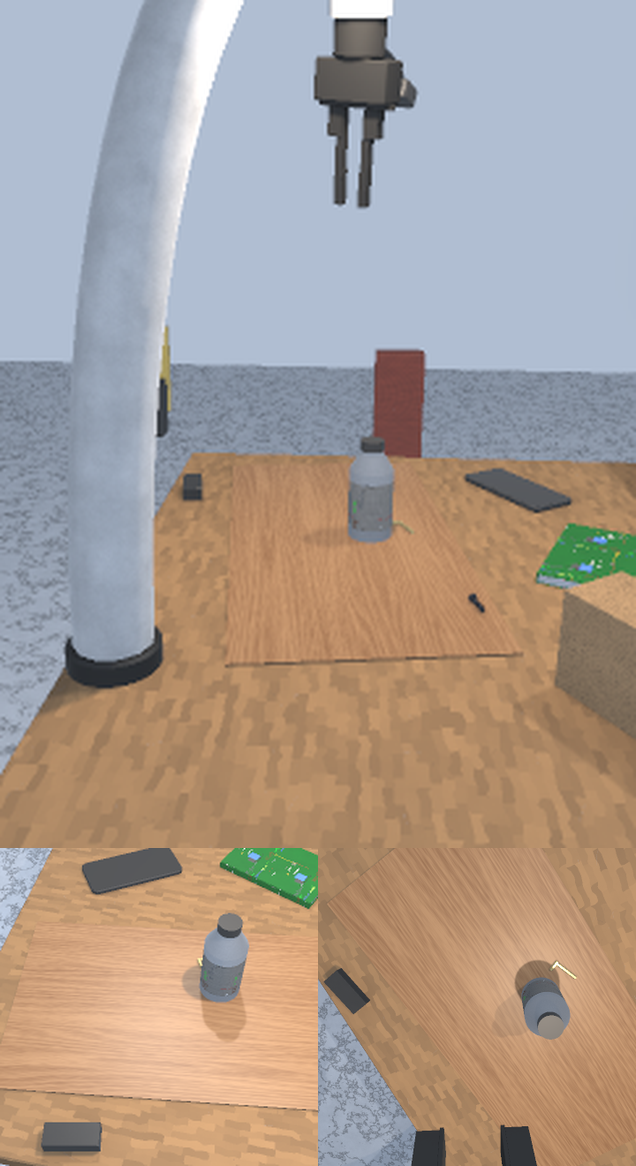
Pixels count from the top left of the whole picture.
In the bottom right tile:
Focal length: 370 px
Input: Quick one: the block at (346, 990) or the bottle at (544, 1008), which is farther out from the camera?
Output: Between the bottle at (544, 1008) and the block at (346, 990), the more distant from the lens is the block.
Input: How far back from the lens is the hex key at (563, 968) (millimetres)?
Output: The hex key at (563, 968) appears at a camera distance of 535 millimeters.
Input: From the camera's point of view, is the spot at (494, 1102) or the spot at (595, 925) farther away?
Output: Between the spot at (595, 925) and the spot at (494, 1102), the more distant from the lens is the spot at (494, 1102).
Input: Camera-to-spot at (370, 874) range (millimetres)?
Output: Looking through the camera, the spot at (370, 874) is about 516 millimeters away.
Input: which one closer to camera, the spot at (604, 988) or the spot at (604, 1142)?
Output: Between the spot at (604, 988) and the spot at (604, 1142), the lens is nearest to the spot at (604, 988).
